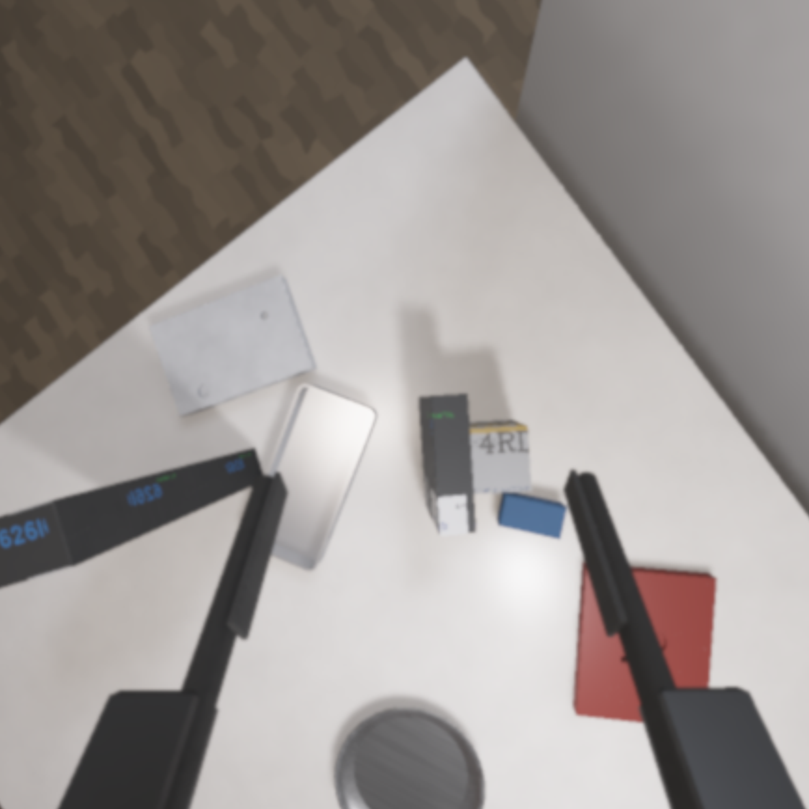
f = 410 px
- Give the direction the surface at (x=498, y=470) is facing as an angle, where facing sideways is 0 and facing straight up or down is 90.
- approx. 90 degrees
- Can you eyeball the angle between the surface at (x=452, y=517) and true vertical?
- approx. 79 degrees
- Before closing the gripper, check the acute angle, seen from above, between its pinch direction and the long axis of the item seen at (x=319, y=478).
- approx. 68 degrees
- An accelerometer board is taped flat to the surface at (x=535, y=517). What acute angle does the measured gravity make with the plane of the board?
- approx. 90 degrees
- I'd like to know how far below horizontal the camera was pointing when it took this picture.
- approx. 83 degrees
